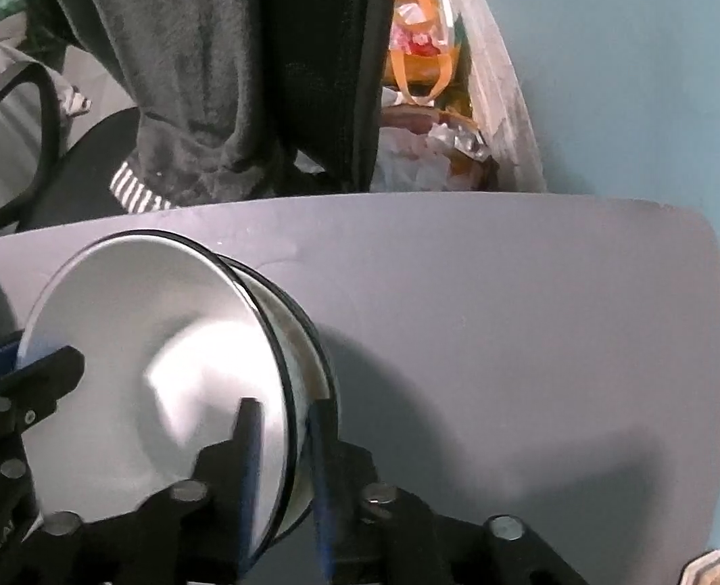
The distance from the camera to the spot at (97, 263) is 0.112 m.
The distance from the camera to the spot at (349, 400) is 0.199 m.
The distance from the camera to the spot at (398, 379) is 0.200 m.
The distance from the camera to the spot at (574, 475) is 0.191 m.
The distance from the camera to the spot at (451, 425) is 0.196 m.
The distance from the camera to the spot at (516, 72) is 0.529 m.
